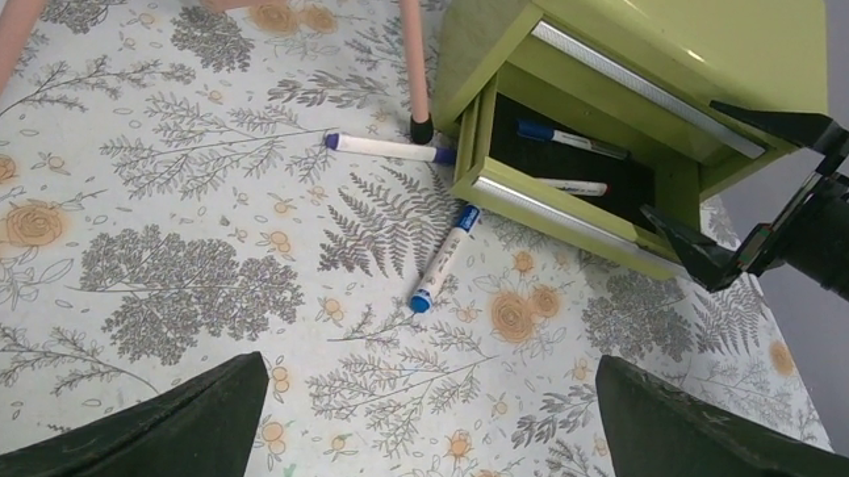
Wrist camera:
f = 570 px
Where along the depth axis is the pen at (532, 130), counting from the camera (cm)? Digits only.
51.2
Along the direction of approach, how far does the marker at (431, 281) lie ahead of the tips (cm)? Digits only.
20.1
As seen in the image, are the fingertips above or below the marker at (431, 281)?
Below
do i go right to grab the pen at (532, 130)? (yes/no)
Yes
